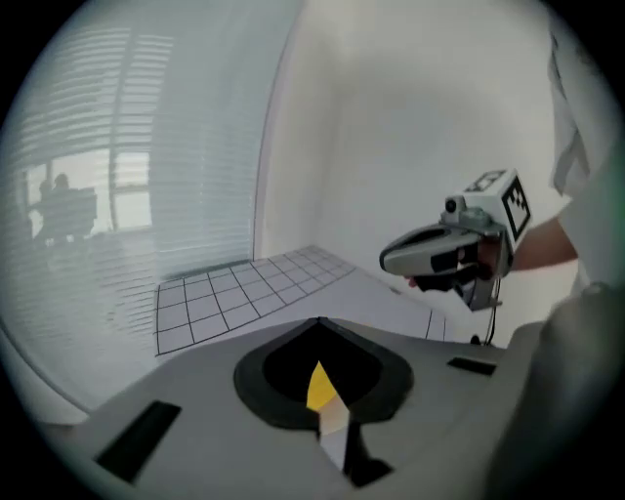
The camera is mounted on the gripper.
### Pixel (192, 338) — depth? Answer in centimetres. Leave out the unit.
19.0

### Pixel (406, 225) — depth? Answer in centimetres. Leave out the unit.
42.0

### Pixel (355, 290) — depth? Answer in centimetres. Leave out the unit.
42.2

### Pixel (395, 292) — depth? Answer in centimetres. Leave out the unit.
43.8

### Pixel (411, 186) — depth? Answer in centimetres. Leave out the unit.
39.0

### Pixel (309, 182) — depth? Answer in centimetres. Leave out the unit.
52.1

